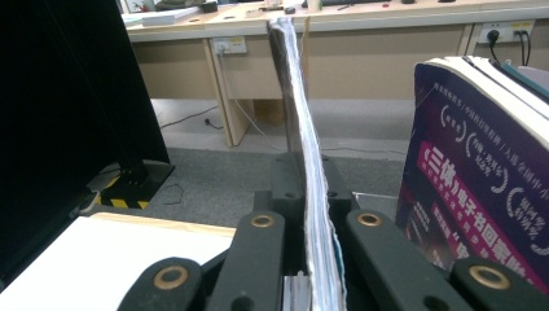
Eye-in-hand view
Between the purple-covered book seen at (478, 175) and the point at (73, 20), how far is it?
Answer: ~143.1 centimeters.
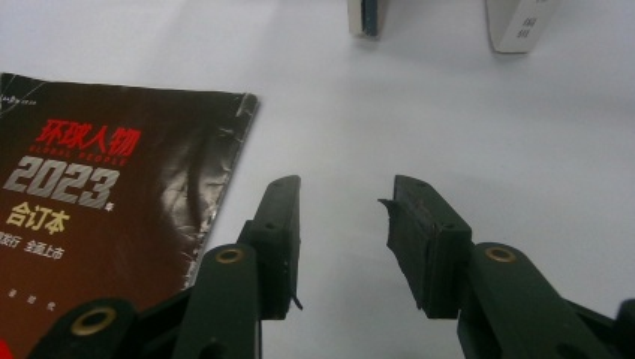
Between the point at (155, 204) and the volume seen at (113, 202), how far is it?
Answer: ~2.5 centimeters.
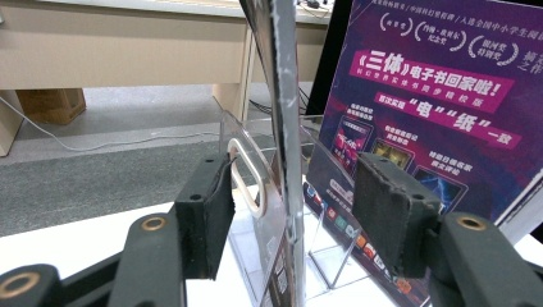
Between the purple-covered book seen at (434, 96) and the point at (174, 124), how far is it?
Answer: ~170.2 centimeters.
